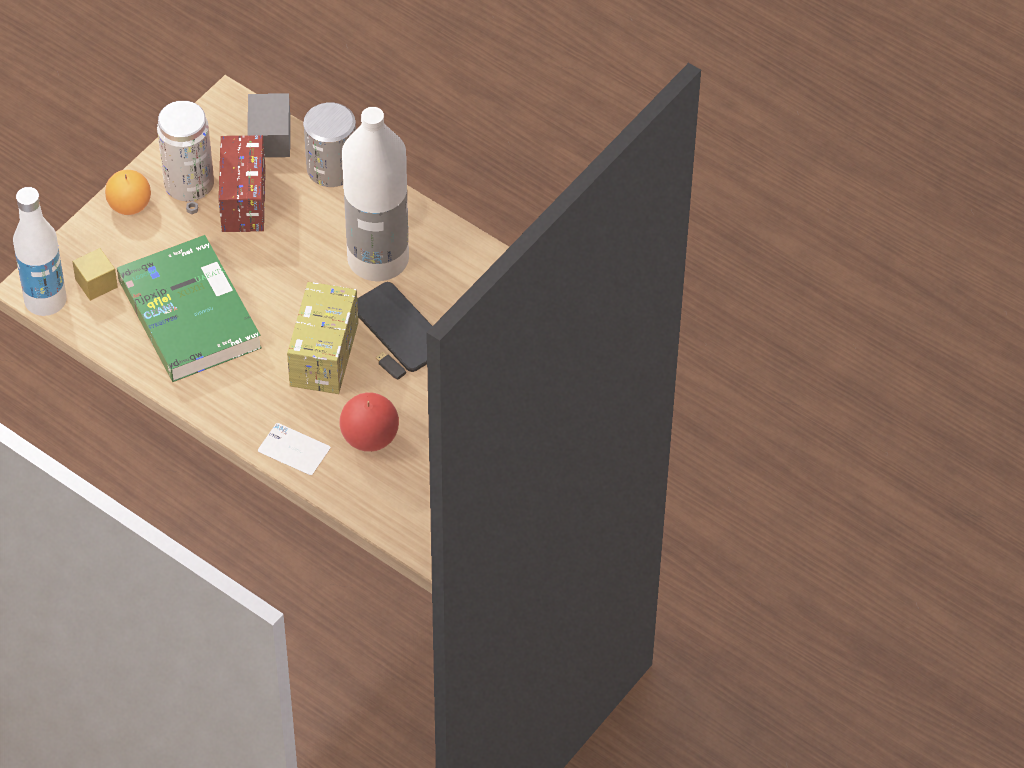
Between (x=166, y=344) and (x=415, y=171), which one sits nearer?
(x=166, y=344)

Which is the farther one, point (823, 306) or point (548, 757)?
point (823, 306)

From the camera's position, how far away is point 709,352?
18.862 feet

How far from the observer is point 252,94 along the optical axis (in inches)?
191.36

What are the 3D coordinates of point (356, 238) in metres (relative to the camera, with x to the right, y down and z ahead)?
(-0.218, -0.204, 4.662)

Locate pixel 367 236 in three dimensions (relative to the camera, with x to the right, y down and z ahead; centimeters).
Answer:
(-20.1, -20.6, 464.5)

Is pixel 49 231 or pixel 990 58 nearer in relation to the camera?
pixel 49 231

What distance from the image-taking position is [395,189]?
457.6 cm

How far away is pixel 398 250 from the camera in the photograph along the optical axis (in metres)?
4.69

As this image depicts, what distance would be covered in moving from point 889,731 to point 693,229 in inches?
41.57

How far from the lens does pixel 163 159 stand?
474.8 cm

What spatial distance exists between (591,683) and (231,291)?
925mm

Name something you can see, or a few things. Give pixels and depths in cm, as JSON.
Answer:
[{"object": "block", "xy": [270, 122], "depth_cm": 483.0}, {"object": "bottle", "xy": [375, 199], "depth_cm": 457.6}]

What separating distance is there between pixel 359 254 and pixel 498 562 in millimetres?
496

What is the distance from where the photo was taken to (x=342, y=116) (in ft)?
15.62

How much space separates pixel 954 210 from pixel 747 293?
1.381 feet

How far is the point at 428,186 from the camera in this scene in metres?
5.96

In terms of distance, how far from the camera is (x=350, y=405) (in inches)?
177.82
